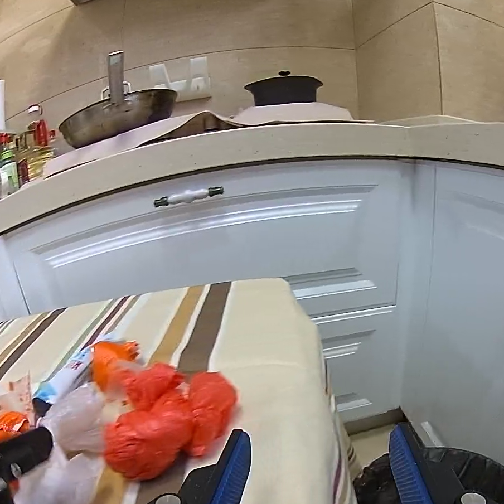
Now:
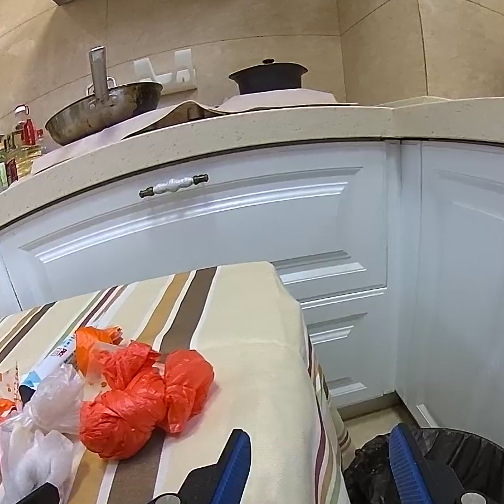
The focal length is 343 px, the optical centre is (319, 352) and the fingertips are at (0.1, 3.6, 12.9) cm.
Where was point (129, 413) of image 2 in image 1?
[155, 436]
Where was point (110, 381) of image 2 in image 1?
[133, 401]
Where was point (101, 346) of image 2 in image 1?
[123, 364]
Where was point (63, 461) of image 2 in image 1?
[88, 487]
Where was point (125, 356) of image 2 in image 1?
[150, 377]
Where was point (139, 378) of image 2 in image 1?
[164, 400]
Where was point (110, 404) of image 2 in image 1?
[135, 426]
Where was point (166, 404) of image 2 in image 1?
[192, 428]
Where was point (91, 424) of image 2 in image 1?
[116, 446]
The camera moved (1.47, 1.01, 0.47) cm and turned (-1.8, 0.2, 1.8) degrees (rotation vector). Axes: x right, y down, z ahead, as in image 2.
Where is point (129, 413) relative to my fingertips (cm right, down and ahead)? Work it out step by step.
Same point in image 1: (155, 436)
Lens distortion: too large to triangulate
Estimated depth ≈ 16.1 cm
Right of the camera ≈ -10.1 cm
Down from the camera ≈ 3.3 cm
From the fingertips = (right, down, depth) − fingertips = (-10.1, 3.3, 16.1) − (0.1, 3.6, 12.9) = (-10.2, -0.3, 3.2) cm
Between the fingers? no
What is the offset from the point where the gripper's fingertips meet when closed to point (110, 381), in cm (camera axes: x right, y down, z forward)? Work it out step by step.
Same point in image 1: (133, 401)
Lens distortion: too large to triangulate
Estimated depth ≈ 17.7 cm
Right of the camera ≈ -12.5 cm
Down from the camera ≈ 1.7 cm
From the fingertips = (right, down, depth) − fingertips = (-12.5, 1.7, 17.7) − (0.1, 3.6, 12.9) = (-12.6, -1.9, 4.8) cm
Between the fingers? no
